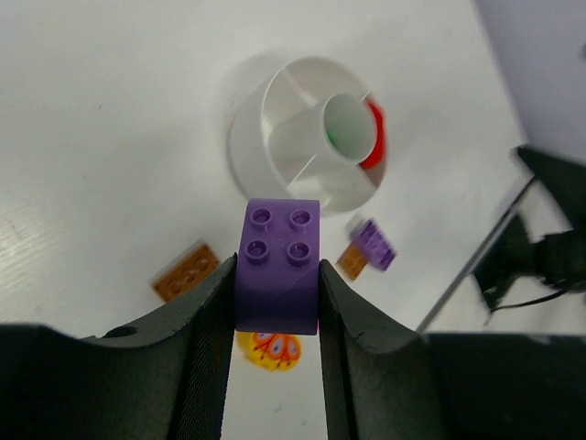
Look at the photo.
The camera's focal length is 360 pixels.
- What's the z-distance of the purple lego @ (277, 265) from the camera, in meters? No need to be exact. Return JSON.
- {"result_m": 0.13}
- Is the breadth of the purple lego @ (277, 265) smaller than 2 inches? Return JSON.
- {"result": true}
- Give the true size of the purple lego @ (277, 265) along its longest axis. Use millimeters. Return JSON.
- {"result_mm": 56}
